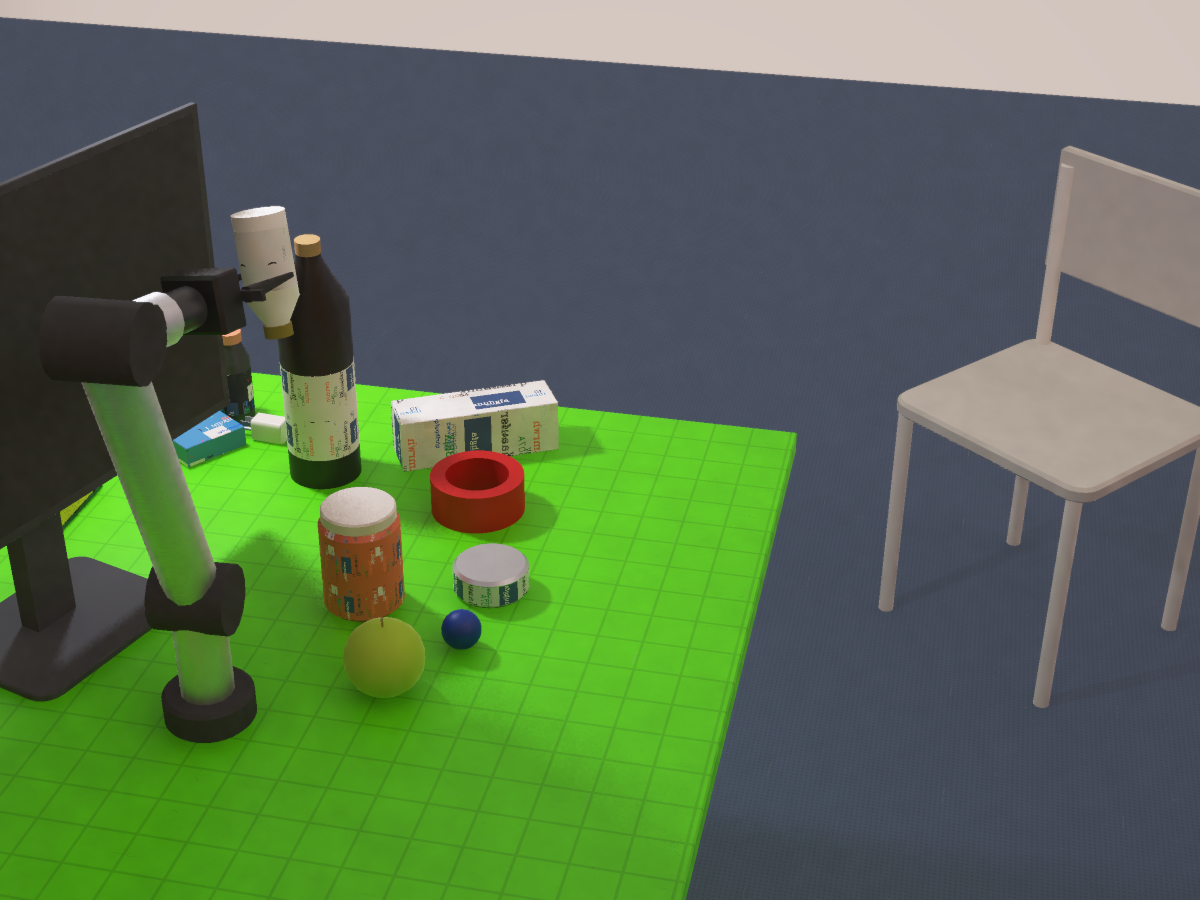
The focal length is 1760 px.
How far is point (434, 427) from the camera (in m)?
2.173
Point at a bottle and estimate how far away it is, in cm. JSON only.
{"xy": [238, 378], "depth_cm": 226.0}
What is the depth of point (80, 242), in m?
1.769
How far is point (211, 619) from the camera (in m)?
1.664
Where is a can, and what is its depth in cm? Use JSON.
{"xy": [491, 575], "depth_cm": 193.1}
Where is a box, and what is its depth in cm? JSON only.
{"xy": [209, 439], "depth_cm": 220.3}
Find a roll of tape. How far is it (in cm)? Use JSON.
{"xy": [477, 491], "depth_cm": 205.9}
